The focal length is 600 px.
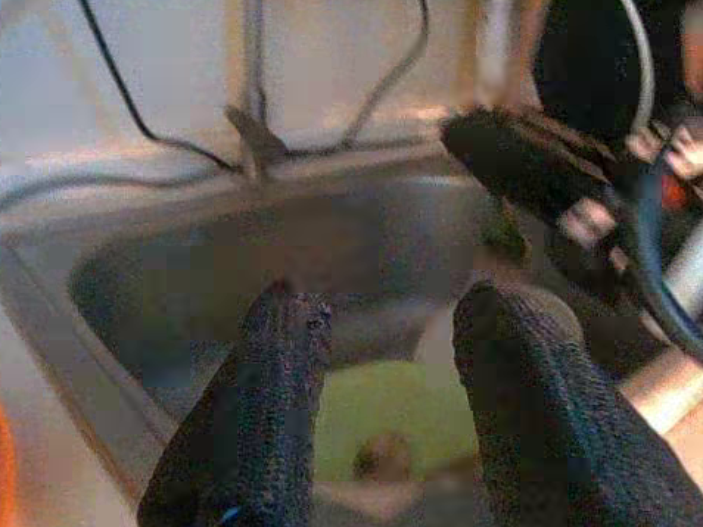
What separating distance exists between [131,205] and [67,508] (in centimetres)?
34.3

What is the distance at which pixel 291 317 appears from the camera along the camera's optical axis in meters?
0.088

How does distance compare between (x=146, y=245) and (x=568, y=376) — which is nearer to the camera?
(x=568, y=376)

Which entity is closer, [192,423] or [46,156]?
[192,423]

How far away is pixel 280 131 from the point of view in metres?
0.676

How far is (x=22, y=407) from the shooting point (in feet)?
0.873

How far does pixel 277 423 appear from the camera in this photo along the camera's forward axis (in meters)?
0.067

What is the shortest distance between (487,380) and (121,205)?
0.483 meters

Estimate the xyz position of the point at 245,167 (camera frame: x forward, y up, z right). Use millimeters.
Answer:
(596, 97, -107)

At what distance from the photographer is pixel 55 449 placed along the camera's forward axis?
9.53 inches

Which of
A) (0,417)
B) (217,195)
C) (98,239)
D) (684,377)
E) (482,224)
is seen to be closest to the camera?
(0,417)

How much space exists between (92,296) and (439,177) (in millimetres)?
397

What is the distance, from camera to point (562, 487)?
64mm

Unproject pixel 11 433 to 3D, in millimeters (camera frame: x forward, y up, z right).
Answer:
(249, -74, -147)

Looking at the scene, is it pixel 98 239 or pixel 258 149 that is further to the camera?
pixel 258 149

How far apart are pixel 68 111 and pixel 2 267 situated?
18.1 cm

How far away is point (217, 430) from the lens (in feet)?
0.216

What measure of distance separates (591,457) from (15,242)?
0.454 metres

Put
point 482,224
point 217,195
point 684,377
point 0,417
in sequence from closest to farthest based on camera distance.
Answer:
point 0,417 < point 684,377 < point 217,195 < point 482,224

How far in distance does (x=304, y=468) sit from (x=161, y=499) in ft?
0.052

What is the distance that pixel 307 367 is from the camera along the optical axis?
0.263 feet

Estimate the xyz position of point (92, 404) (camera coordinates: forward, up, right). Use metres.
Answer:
(0.266, -0.065, -0.119)

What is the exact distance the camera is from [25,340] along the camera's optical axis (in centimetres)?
31.6
